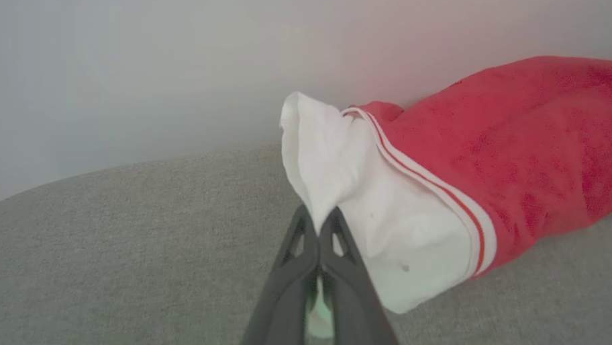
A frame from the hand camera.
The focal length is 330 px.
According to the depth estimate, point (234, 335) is 0.17 metres from the camera.
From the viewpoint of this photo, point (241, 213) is 0.21 metres away.
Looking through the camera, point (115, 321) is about 0.19 metres away.
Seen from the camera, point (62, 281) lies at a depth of 0.20 metres.
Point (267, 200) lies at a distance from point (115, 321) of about 0.11 metres.
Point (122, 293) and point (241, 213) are 0.08 metres apart.
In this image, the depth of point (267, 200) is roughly 0.21 metres.
